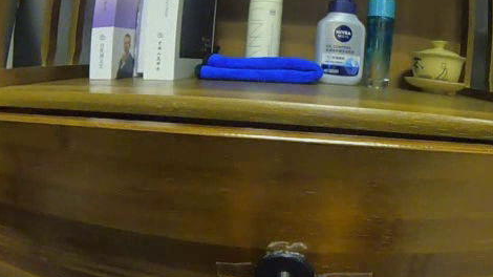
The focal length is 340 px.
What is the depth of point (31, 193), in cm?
15.4
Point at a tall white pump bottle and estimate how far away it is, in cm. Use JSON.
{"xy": [265, 8], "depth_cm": 40.4}
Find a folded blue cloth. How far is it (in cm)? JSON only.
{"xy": [260, 65], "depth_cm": 36.4}
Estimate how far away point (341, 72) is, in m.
0.41
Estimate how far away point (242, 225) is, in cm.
15.4
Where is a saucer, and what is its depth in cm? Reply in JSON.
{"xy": [434, 86], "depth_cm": 42.4}
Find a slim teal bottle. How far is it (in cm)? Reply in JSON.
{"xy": [380, 40], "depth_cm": 41.8}
